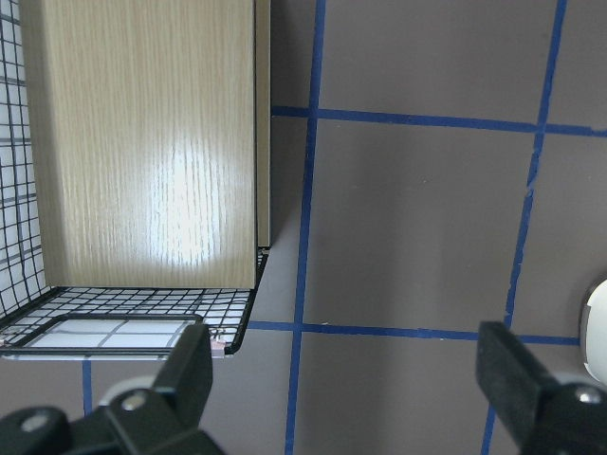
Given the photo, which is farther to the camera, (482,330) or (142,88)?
(142,88)

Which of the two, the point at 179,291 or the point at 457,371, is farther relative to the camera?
the point at 457,371

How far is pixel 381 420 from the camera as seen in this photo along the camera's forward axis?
20.07 inches

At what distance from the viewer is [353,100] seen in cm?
46.3

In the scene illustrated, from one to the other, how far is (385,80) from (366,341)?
288mm

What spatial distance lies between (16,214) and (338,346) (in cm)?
34.6

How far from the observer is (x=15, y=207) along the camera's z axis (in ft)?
1.279

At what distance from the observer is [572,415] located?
96 millimetres

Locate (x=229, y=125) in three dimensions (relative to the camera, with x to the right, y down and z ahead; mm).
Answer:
(-69, -90, 390)

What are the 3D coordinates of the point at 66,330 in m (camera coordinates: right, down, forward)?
(-0.186, 0.080, 0.339)

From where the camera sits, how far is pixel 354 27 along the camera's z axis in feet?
1.491

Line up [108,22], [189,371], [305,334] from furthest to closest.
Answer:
[305,334] → [108,22] → [189,371]

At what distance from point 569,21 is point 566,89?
0.229 feet

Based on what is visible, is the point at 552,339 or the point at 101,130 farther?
the point at 552,339

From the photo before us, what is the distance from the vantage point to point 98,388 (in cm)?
50.1

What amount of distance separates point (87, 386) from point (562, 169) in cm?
58.4

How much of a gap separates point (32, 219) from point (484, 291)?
1.529ft

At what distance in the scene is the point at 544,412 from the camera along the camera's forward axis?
10.3 cm

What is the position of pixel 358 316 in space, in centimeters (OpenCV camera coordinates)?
(5.8, 10.1, 49.3)

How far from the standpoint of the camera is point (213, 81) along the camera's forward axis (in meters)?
0.382

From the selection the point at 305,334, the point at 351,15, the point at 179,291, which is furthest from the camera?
the point at 305,334

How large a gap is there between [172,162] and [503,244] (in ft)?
1.174

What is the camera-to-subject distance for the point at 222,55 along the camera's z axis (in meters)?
0.381
